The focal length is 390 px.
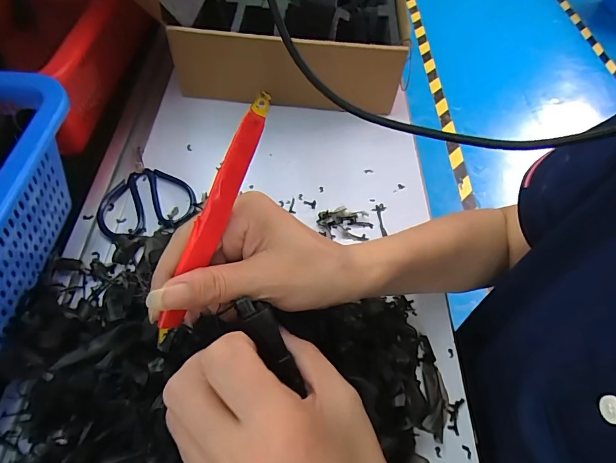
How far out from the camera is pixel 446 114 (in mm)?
1663

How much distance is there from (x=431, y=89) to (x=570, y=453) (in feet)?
5.973

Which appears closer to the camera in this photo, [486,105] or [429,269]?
[429,269]

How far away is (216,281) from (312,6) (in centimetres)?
33.8

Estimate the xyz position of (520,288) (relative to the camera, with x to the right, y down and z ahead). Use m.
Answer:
(0.152, 0.041, 0.281)

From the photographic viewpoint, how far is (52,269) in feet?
1.083

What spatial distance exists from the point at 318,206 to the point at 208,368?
0.249m

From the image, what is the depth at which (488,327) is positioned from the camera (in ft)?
0.996

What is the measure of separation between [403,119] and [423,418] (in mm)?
340

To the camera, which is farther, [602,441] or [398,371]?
[398,371]

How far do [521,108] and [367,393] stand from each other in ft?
5.970

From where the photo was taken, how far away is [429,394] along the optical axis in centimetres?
29.3

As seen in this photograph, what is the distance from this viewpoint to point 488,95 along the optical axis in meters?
1.805

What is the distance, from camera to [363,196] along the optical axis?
40.5cm

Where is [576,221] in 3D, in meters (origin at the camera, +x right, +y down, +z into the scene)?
(0.169, -0.006, 0.246)

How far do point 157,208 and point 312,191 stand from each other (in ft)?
0.501

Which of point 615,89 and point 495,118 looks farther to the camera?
point 615,89

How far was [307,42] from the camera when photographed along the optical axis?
1.326ft

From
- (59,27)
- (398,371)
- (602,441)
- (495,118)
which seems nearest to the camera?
(602,441)

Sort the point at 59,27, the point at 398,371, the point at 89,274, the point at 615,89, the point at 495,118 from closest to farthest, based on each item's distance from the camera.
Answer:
the point at 398,371 → the point at 89,274 → the point at 59,27 → the point at 495,118 → the point at 615,89

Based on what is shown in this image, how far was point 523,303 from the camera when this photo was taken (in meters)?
0.271

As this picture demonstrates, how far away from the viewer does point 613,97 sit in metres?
1.777

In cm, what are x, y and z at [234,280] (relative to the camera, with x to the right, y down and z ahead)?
(-3.6, 2.4, 19.2)
